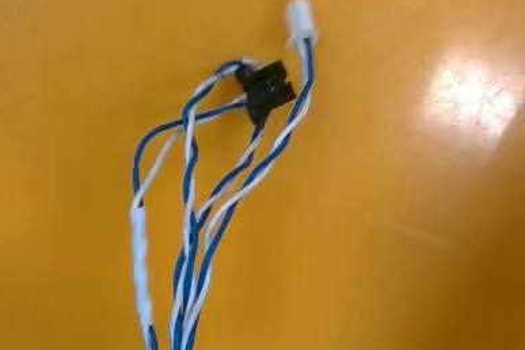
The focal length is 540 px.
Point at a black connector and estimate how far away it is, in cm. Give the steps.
Location: (266, 90)
Endpoints: (245, 99), (290, 83)
Span in the image = sqrt((290 - 245)**2 + (99 - 83)**2) = 48 px
Actual span ~ 1.0 cm
Distance from the camera = focal length * actual span / span in the image = 540 * 1.0 / 48 = 11.2 cm
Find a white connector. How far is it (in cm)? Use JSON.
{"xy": [299, 22], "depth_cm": 11.4}
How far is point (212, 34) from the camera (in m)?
0.115
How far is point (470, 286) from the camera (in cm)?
13.1
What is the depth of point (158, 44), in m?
0.116
